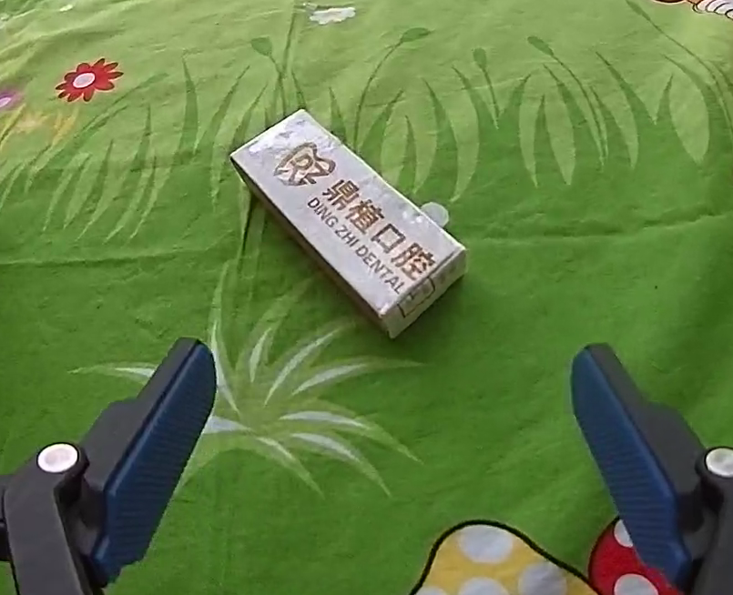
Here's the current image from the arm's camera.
1. Find the depth of pixel (277, 506). A rough figure will do.
14 centimetres
2. Between pixel (1, 84) and pixel (549, 593), which is further from where the shot was taken?
pixel (1, 84)
3. For this image, determine the depth of pixel (253, 170). A rough figure will do.
17 centimetres
4. Compared to pixel (88, 408), how much farther from the lens is pixel (237, 115)? A rough figure will do.
5 centimetres
5. What's the depth to pixel (625, 594)? A rough figure will do.
12 centimetres
6. Now find how far pixel (625, 594) is from pixel (277, 506). A rough figure will do.
9 centimetres
